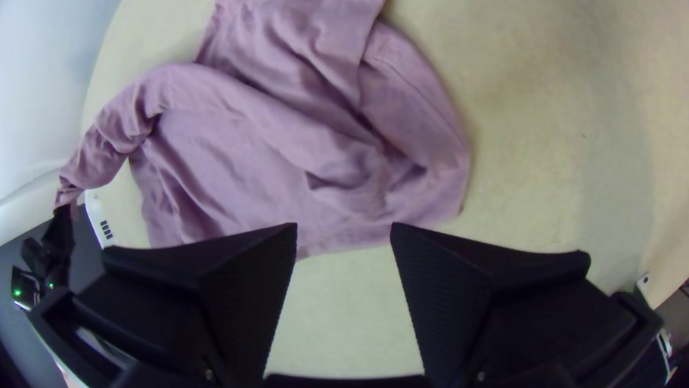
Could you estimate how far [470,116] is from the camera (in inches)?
5.57

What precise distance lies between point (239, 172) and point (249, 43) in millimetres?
113

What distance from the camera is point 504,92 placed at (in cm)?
12.8

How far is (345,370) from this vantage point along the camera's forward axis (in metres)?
0.300

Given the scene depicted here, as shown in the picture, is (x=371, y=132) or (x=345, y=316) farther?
(x=345, y=316)

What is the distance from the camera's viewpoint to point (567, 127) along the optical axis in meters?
0.118

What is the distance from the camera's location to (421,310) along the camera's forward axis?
0.082 metres

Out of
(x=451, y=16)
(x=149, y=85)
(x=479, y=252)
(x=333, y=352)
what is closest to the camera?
(x=479, y=252)

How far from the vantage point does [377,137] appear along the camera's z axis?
14.8 centimetres

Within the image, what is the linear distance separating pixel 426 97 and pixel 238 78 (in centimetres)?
13.4

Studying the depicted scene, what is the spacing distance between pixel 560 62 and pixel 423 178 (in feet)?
0.399

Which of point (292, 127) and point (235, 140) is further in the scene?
point (235, 140)

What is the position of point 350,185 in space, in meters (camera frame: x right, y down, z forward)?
(0.003, -0.005, 0.144)

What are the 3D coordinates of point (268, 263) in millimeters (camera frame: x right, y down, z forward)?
(-24, 22, 78)

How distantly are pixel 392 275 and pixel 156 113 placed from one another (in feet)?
0.914

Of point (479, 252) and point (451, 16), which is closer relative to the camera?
point (479, 252)

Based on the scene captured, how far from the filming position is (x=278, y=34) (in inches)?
5.61

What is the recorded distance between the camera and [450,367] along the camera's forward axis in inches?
2.32

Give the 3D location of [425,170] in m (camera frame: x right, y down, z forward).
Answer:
(0.047, -0.013, 0.147)

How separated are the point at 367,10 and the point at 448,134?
0.089 metres

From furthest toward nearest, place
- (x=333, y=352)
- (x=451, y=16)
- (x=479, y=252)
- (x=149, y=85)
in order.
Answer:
(x=333, y=352)
(x=149, y=85)
(x=451, y=16)
(x=479, y=252)

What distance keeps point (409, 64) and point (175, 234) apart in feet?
1.157

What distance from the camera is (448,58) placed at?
0.435ft
